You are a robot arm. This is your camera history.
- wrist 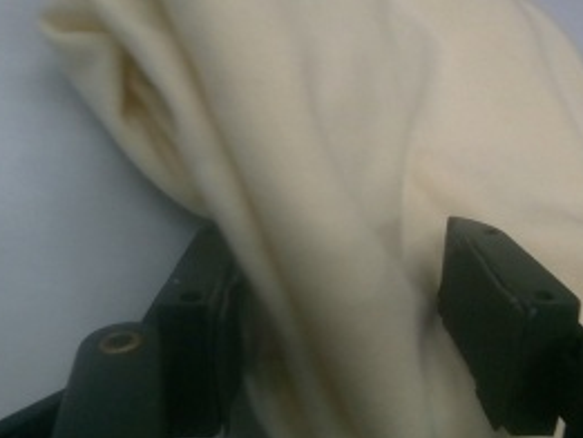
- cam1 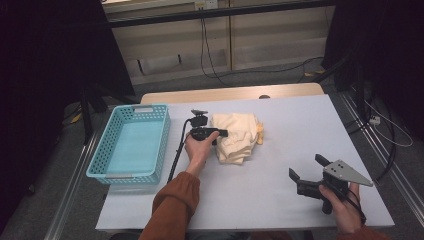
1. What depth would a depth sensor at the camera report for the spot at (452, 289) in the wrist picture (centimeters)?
8.6
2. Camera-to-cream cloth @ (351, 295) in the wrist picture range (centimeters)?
6.8
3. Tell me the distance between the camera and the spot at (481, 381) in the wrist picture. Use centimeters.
7.4
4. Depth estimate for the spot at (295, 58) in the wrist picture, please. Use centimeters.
7.3
